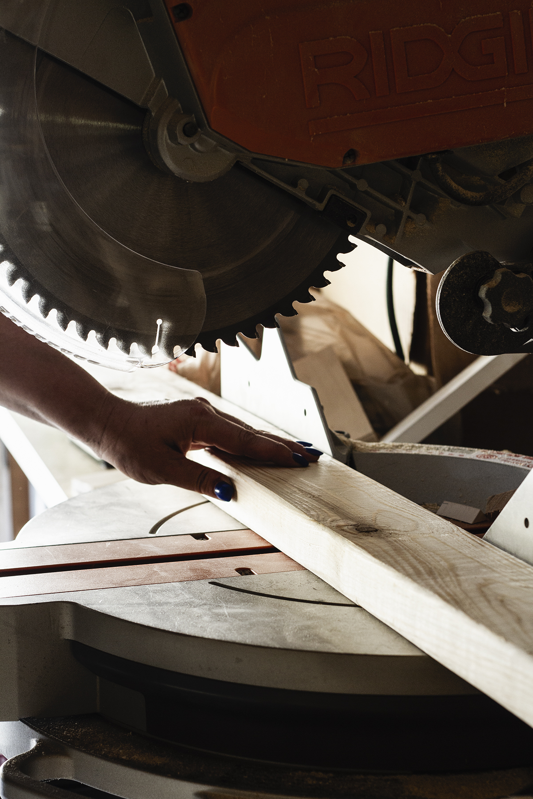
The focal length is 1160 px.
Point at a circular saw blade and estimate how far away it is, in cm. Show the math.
Pixel: (180, 211)
Endpoints: (36, 94), (312, 298)
Size in the image = √((312 - 36)² + (298 - 94)²) = 343 px
Actual size ≈ 25.5 cm
Distance from the camera = focal length · actual size / size in the image = 1160 · 25.5 / 343 = 86.2 cm
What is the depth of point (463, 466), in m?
1.149
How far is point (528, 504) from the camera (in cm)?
86.8
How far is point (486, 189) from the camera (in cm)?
88.2
